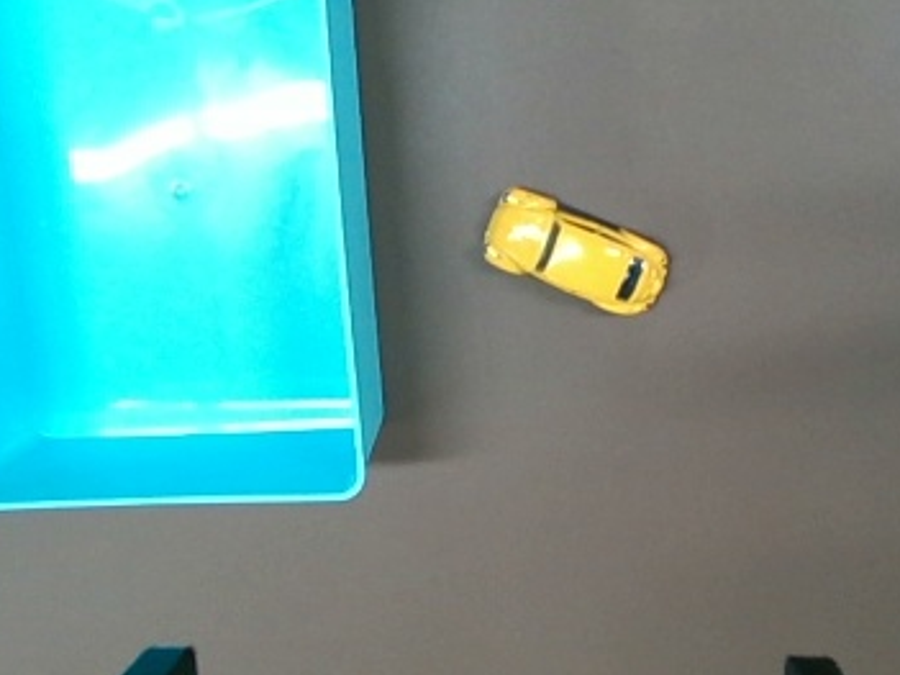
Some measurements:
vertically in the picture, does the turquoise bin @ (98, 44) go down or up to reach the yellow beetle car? down
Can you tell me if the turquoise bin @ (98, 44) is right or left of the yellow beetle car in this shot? left
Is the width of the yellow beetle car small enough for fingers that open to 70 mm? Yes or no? Yes
